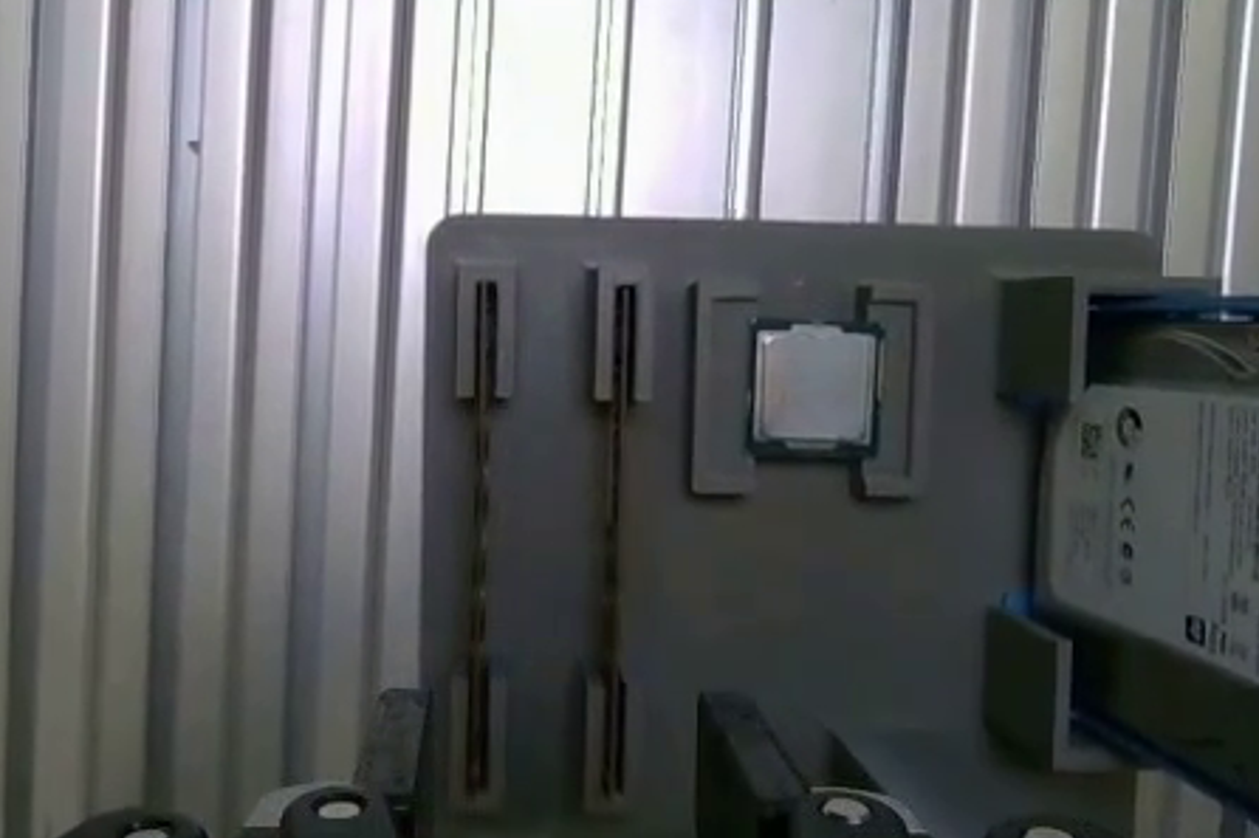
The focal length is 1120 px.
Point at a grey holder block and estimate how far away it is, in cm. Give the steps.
Pixel: (1028, 661)
Edge pixels: (994, 608), (1066, 770)
Span in the image = √((1066 - 994)² + (770 - 608)²) = 177 px
True span ≈ 4.6 cm
Depth = focal length × true span / span in the image = 1120 × 4.6 / 177 = 29.1 cm
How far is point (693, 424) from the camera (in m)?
0.30
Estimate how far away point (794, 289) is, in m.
0.30
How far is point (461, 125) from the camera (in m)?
0.31
